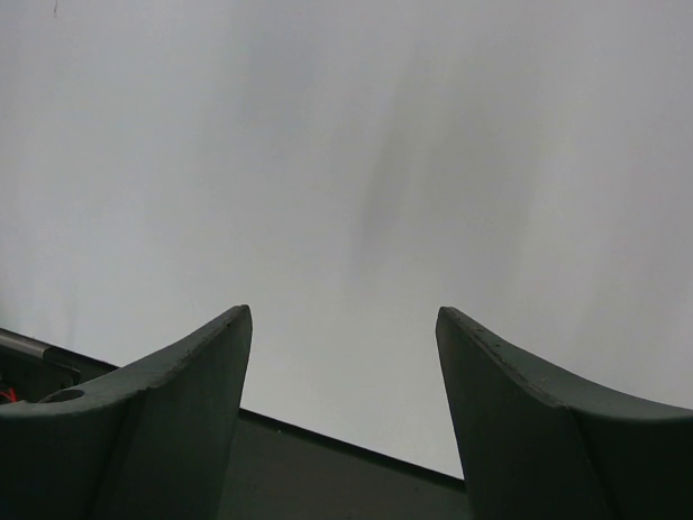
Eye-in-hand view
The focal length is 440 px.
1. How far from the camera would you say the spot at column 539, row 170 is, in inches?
13.8
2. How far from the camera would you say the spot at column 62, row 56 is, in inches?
15.5
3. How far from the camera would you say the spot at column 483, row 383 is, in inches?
4.0
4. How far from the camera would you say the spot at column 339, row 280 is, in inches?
15.1
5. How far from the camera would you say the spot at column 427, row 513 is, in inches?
15.6
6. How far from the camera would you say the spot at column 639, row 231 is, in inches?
13.6
